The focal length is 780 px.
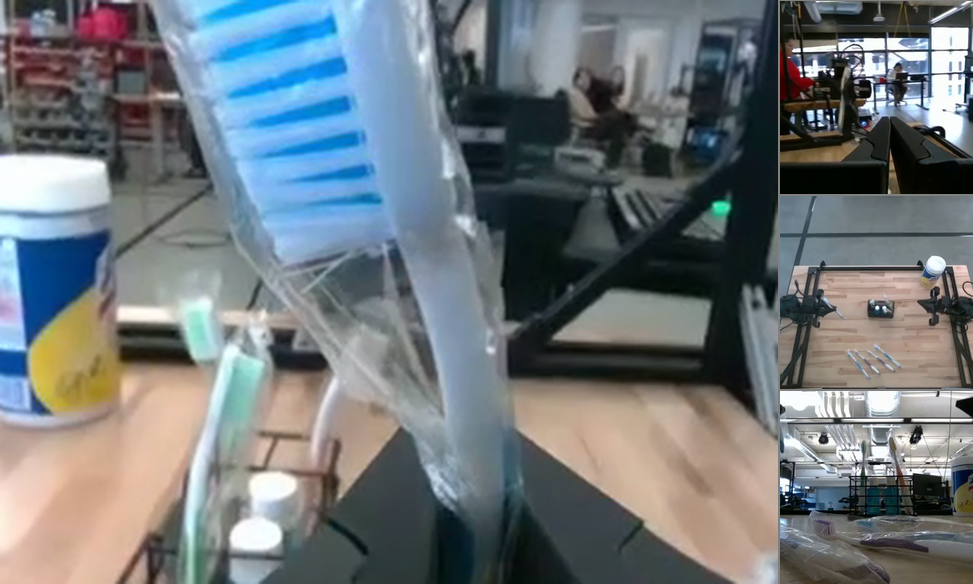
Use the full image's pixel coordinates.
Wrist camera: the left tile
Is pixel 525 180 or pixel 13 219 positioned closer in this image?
pixel 13 219

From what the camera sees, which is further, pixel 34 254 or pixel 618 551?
pixel 34 254

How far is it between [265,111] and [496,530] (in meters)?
0.05

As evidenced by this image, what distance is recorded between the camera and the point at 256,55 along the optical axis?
82 mm

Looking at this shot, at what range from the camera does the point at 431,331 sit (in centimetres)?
8.4

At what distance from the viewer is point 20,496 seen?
0.53 m

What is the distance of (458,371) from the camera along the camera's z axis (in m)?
0.09

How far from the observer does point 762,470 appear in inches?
24.69

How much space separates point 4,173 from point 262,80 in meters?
0.57

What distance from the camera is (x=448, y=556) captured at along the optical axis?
0.283ft

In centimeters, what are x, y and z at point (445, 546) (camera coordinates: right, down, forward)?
(0.6, 2.9, 8.6)

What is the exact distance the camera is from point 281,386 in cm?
72.8

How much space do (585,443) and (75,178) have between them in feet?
1.52

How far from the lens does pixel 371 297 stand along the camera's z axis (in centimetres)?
8.7

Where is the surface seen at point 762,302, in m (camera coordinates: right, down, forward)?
(0.369, 0.011, 0.764)

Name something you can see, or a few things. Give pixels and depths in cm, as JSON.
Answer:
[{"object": "plastic-wrapped toothbrush", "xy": [332, 170], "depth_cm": 8.4}]

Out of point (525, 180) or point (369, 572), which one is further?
point (525, 180)
